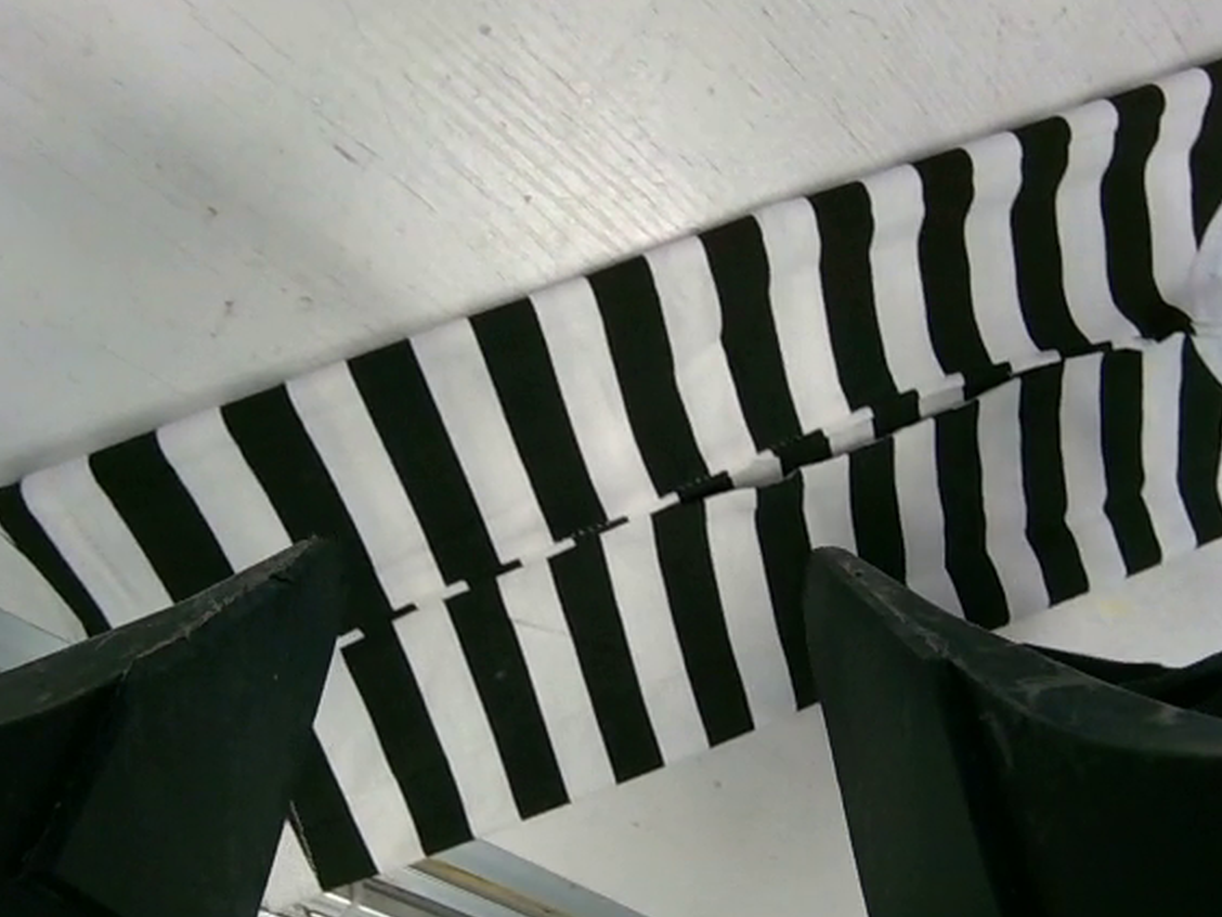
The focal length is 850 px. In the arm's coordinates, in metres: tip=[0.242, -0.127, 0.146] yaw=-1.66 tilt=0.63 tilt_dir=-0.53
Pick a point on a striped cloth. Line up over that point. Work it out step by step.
Striped cloth: at (926, 365)
Going straight down, the gripper lands at: (460, 396)
Error right in the picture ≈ 0.170 m
Error up in the picture ≈ 0.002 m
Picture right, in the arm's axes = (cos(yaw), sin(yaw)) = (cos(-1.66), sin(-1.66)) = (-0.089, -0.996)
Picture up, in the arm's axes = (-sin(yaw), cos(yaw)) = (0.996, -0.089)
Move = error right × picture right + error up × picture up = 0.170 × (-0.089, -0.996) + 0.002 × (0.996, -0.089) = (-0.013, -0.169) m
Target = tip + move = (0.242, -0.127) + (-0.013, -0.169) = (0.229, -0.296) m
Distance to move = √((-0.013)² + (-0.169)²) = 0.169 m
Lined up already (within 0.02 m)? 0.169 ≥ 0.02, so no
